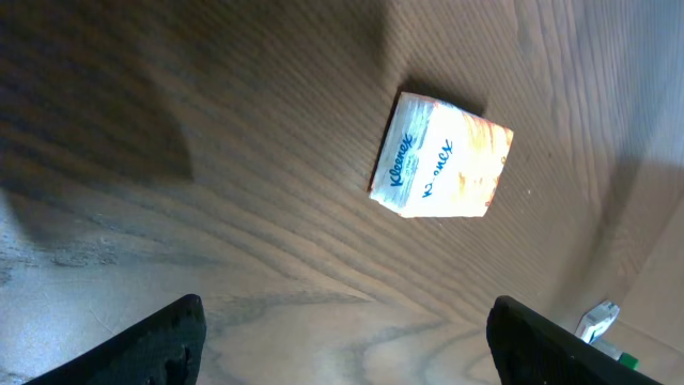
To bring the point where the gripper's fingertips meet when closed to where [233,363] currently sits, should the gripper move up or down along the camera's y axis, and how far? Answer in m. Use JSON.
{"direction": "down", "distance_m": 0.047}

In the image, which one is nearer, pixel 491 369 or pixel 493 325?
pixel 493 325

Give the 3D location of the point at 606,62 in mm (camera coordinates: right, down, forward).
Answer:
(226, -112, 295)

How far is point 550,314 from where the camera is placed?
1.564 feet

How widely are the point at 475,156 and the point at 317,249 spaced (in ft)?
0.291

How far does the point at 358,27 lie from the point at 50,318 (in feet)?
0.492

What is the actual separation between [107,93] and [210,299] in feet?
0.283

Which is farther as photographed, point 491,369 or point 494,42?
point 491,369

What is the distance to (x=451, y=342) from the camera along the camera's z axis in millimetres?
304

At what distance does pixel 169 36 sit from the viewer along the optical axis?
10.3 cm

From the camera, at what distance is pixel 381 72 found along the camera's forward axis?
0.155 metres

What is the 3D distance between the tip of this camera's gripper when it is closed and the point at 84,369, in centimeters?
5.7

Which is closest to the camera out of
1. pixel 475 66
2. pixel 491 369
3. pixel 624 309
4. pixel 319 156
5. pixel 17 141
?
pixel 17 141

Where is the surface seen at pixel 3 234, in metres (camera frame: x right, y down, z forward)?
(-0.095, 0.012, 0.096)

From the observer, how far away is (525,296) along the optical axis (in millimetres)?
381

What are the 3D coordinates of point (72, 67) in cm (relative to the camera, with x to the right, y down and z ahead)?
(-7.3, -3.4, 9.2)

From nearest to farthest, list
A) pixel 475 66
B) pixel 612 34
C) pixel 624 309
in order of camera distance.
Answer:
pixel 475 66 < pixel 612 34 < pixel 624 309

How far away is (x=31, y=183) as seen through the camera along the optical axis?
3.77 inches

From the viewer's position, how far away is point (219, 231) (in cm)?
13.5

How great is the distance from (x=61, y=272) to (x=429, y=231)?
18.3 centimetres

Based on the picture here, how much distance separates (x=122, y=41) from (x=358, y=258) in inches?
5.54

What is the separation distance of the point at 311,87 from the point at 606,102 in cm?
32.7

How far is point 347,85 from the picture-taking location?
5.78 inches

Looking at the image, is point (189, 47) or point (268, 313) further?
point (268, 313)

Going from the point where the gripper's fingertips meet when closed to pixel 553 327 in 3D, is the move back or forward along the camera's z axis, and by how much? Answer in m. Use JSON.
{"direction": "back", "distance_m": 0.022}

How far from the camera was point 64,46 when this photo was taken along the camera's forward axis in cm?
9.0

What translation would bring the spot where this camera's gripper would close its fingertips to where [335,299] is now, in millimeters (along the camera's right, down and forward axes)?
(-4, 25, 95)
